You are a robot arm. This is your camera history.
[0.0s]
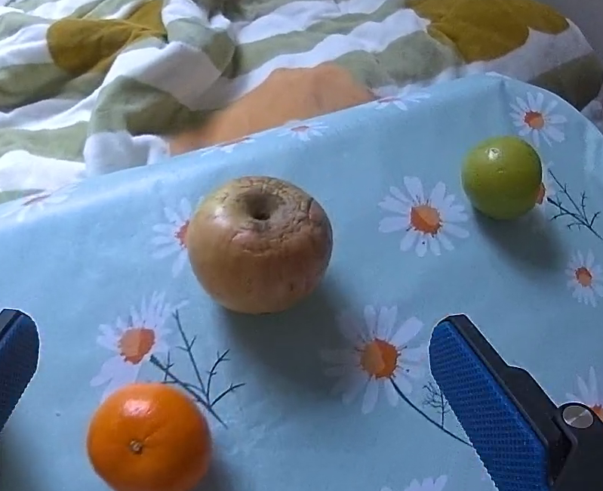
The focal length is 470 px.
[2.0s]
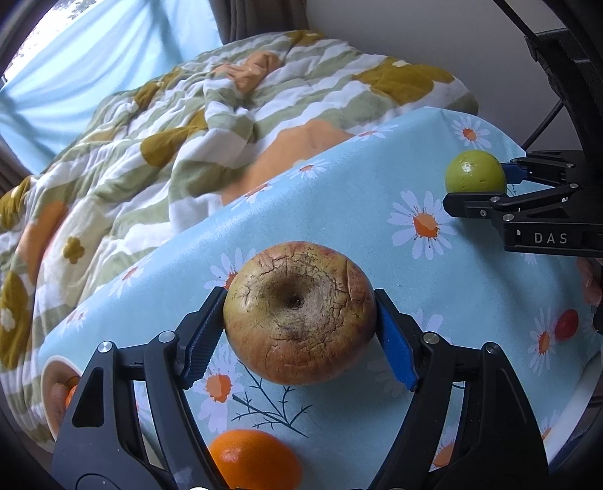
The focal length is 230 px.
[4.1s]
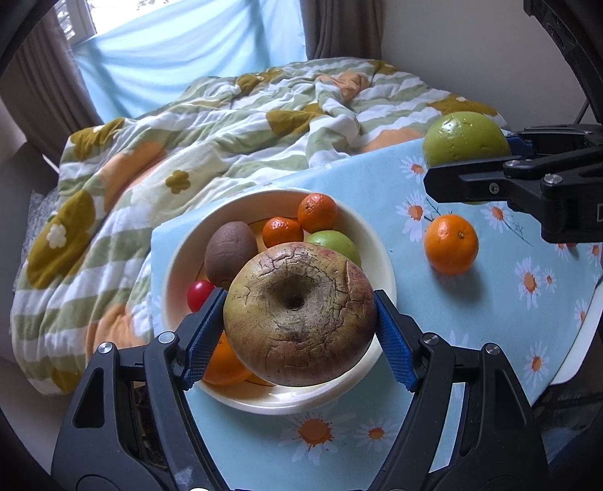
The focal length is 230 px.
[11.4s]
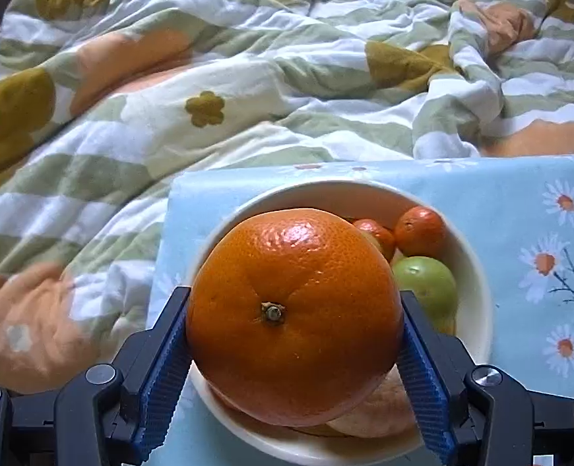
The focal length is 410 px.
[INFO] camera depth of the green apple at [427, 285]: 9.0 inches
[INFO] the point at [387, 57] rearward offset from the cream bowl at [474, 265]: 16.3 inches
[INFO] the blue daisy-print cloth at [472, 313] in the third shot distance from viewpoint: 6.8 inches
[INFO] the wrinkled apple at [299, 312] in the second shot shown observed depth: 3.5 inches
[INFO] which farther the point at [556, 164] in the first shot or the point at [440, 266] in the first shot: The point at [556, 164] in the first shot
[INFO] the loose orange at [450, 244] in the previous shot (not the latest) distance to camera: 6.7 inches
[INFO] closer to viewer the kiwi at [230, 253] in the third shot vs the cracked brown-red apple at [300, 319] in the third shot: The cracked brown-red apple
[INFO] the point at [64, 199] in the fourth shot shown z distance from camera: 22.3 inches
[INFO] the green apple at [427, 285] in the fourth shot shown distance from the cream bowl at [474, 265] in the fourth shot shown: 1.9 inches
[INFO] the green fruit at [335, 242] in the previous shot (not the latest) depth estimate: 6.8 inches
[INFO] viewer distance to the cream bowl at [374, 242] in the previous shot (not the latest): 7.4 inches
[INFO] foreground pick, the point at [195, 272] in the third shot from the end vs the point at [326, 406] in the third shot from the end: The point at [326, 406] in the third shot from the end
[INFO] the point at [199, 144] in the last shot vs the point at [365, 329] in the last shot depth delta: 21.5 inches
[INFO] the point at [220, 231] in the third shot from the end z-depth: 6.9 inches
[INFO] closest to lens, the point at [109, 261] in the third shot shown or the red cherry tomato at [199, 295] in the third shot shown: The red cherry tomato at [199, 295] in the third shot shown
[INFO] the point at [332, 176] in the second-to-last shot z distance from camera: 11.1 inches
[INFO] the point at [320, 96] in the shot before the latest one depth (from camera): 26.0 inches
